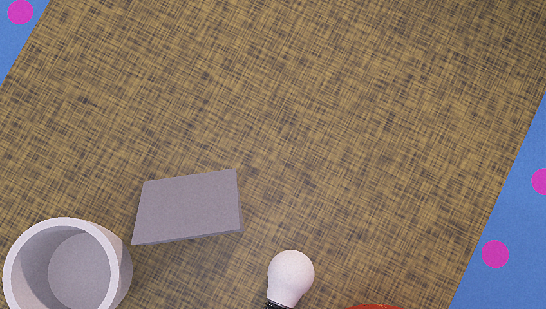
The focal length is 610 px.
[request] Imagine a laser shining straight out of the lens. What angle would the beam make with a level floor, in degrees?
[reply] about 82 deg
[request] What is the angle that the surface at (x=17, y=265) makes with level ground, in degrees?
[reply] about 89 deg
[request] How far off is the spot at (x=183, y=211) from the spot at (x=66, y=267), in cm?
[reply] about 8.7 centimeters
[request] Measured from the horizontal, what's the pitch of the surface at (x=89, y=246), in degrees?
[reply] about 0 deg
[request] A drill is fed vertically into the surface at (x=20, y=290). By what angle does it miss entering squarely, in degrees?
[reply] about 88 deg
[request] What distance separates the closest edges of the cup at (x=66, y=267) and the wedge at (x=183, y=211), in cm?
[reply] about 1.0 centimeters
